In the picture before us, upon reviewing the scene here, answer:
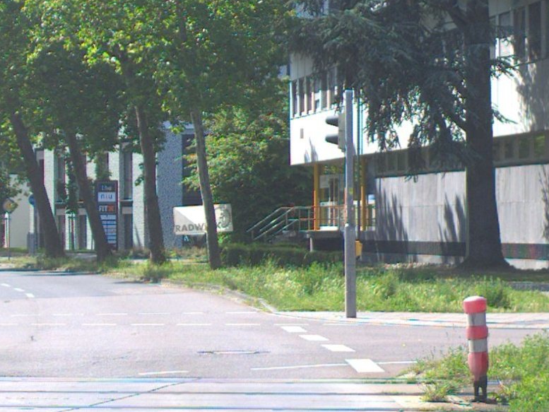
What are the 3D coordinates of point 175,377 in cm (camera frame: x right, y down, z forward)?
(-94, 162, 2292)

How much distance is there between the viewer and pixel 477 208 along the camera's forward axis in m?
75.5

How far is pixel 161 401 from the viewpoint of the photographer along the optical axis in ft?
65.4

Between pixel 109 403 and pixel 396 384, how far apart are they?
3.08 metres

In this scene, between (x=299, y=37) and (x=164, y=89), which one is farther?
(x=164, y=89)

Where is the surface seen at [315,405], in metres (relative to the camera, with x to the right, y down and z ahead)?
(0.33, 1.60, 19.55)

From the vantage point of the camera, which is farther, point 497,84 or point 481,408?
point 497,84

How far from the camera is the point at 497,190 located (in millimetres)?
62131

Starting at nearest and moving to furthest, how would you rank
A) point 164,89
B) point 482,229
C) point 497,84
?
point 497,84
point 164,89
point 482,229

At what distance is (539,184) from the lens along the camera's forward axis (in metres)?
68.9

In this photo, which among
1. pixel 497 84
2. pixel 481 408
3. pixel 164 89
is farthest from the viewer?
pixel 164 89

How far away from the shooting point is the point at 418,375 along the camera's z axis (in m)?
22.8

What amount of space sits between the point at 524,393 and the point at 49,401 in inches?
154

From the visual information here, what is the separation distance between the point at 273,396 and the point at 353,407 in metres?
1.49

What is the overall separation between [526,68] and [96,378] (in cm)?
3669

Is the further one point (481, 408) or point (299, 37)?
point (299, 37)

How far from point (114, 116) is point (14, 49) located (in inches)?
150

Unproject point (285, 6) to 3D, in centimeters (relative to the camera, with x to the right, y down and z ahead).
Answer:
(28, -497, 6072)

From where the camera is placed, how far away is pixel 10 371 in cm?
2351

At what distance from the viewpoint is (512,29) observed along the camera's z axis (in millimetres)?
59193

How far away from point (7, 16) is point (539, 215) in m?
16.2

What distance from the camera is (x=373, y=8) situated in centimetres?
6139

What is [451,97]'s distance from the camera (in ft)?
194
